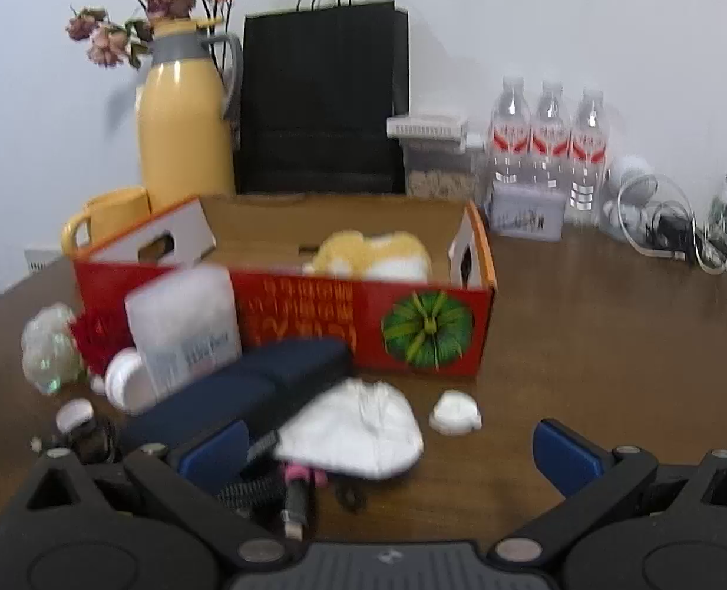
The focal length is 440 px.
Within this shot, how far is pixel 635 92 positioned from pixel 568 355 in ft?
1.722

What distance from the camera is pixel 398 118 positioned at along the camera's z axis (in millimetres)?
573

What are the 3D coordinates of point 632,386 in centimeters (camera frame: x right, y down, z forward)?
(20.2, 6.7, 28.0)

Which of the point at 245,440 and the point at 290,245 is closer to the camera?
the point at 245,440

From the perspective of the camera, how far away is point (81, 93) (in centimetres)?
83.8

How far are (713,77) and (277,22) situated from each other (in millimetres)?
719

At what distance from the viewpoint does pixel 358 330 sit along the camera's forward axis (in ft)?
0.943

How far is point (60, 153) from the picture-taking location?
0.929 metres

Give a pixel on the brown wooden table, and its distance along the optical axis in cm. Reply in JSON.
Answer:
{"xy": [597, 341], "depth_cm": 33.7}

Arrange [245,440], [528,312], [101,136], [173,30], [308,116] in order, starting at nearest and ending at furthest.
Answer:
1. [245,440]
2. [528,312]
3. [173,30]
4. [308,116]
5. [101,136]

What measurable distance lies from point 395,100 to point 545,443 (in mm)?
560

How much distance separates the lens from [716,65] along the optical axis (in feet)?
1.563

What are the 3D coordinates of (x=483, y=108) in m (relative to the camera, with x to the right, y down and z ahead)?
(0.191, -0.305, 0.648)

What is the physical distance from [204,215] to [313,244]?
14.6cm

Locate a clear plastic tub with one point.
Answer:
(442,171)

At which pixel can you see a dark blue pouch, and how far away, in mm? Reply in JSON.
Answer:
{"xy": [248, 388], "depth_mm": 206}

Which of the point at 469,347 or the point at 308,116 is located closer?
the point at 469,347

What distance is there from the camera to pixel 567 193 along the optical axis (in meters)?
0.618

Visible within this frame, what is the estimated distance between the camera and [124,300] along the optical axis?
12.13 inches

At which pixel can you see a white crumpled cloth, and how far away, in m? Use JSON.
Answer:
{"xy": [356, 430], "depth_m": 0.203}

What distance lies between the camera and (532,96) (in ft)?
2.014
